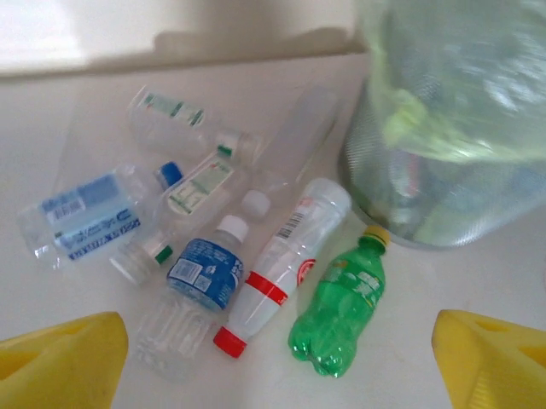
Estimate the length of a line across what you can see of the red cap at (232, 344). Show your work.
Real span ≈ 2.8 cm
Endpoints: (217, 334), (241, 351)
Apparent span = √((241 − 217)² + (351 − 334)²) = 29 px
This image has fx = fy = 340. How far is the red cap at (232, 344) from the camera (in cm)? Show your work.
Depth = focal length × real span ÷ apparent span = 340 × 2.8 ÷ 29 = 32.8 cm
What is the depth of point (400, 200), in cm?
34.9
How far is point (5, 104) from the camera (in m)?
0.45
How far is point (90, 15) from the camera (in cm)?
44.8
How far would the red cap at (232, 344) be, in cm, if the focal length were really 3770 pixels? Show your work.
Depth = focal length × real span ÷ apparent span = 3770 × 2.8 ÷ 29 = 364.0 cm
